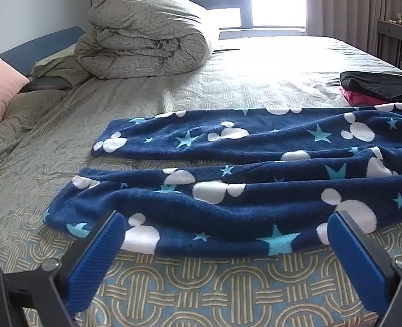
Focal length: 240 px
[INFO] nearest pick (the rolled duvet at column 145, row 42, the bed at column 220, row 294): the bed
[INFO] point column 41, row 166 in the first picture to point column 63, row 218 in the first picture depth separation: 17.3 centimeters
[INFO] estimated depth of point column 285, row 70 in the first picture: 83.1 centimeters
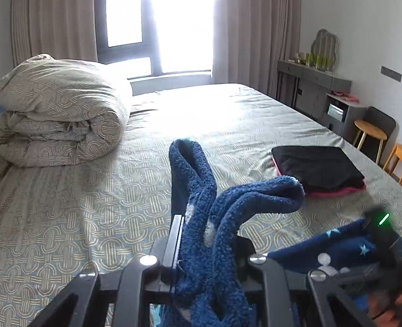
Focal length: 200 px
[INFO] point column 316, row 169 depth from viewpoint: 53.8 centimeters
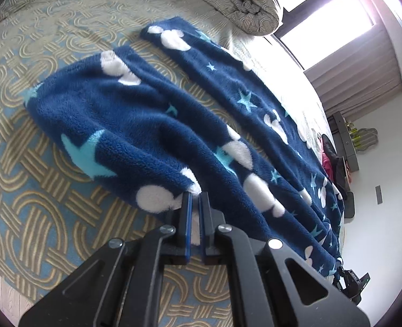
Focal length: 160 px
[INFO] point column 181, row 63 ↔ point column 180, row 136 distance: 15.2 centimeters
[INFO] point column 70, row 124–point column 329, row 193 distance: 61.2 centimeters
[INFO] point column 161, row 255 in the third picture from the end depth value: 30.1 centimeters
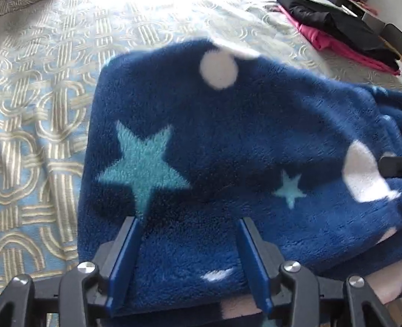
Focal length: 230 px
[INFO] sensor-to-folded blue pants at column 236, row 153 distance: 14.2 centimeters
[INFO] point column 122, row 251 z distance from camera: 8.6 centimeters
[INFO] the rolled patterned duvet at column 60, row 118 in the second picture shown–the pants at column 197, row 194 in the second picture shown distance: 66.9 centimeters
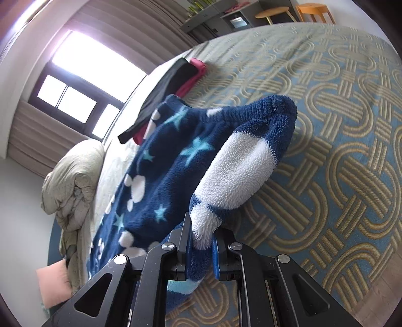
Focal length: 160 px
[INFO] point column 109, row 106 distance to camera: 191.1 centimeters
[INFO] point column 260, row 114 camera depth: 12.4 centimeters
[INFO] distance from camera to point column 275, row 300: 4.8 centimeters
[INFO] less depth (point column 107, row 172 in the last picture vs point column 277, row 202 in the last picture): point column 277, row 202 in the last picture
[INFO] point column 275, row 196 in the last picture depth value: 12.9 centimeters
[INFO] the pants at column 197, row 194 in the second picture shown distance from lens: 13.3 centimeters
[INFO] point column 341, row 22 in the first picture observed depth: 190.5 centimeters
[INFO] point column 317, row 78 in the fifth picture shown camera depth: 12.8 centimeters
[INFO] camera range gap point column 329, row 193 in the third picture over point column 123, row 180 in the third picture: 30.0 centimeters
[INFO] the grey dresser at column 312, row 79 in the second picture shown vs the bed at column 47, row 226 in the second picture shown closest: the bed
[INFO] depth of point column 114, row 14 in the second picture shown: 157.0 centimeters
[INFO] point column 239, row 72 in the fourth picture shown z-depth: 15.6 centimeters
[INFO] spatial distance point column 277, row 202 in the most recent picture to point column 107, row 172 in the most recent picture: 76.6 centimeters
